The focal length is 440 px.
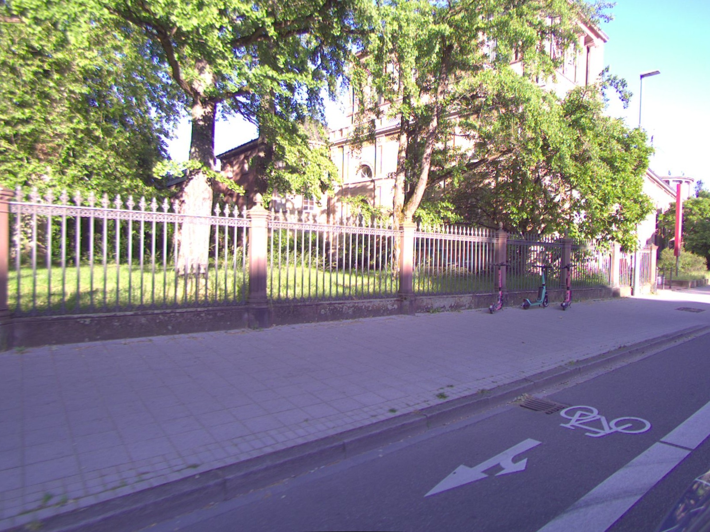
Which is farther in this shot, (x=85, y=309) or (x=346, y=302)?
(x=346, y=302)

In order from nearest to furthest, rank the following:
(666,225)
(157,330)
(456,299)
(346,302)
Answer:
(157,330)
(346,302)
(456,299)
(666,225)

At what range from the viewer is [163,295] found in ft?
26.0

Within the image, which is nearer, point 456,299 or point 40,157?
point 456,299

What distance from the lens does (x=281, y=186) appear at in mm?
13594

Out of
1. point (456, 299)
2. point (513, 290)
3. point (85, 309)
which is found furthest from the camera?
point (513, 290)

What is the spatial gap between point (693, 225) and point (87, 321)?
53526mm

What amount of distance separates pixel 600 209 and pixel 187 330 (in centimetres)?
1611

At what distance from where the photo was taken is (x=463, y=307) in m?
11.2

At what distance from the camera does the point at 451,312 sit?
10261 millimetres

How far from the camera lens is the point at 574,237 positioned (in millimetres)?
15451

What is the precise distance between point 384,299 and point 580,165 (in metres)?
9.22

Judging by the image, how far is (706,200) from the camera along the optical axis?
44432 mm

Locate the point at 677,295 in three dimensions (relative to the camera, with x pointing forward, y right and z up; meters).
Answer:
(17.84, 13.07, -1.13)

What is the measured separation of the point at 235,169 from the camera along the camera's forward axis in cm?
3792

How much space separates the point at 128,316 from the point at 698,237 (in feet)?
171

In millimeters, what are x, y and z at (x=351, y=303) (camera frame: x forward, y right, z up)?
(9055, -79, -748)

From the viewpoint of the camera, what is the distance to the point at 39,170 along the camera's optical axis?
19362 millimetres

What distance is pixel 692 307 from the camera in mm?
14310

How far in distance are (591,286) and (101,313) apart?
14980mm

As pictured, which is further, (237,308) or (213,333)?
(237,308)

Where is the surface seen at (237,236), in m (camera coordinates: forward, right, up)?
(7.71, -2.07, 0.49)

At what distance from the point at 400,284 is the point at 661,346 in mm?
5127
